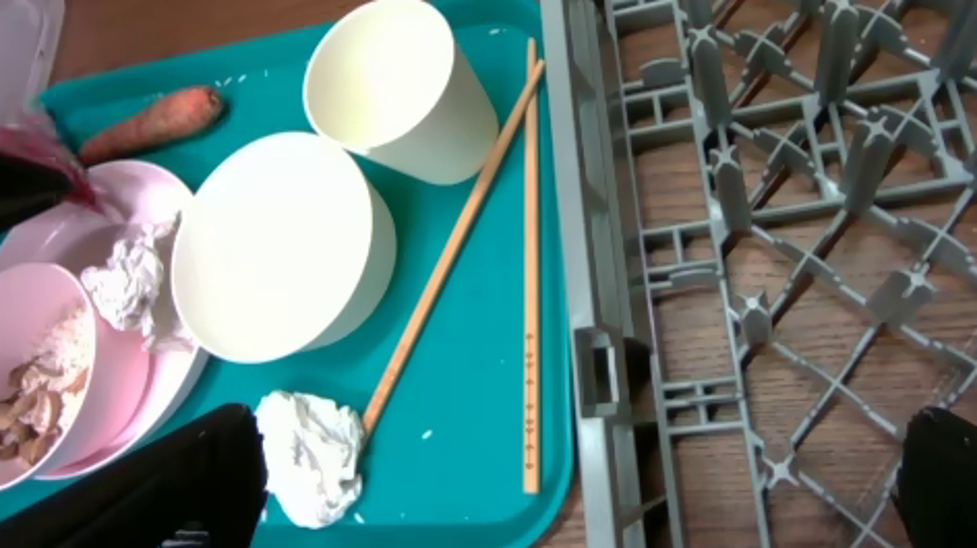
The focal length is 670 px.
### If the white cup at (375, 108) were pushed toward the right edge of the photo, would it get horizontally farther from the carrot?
yes

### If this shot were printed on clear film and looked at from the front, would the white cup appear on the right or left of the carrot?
right

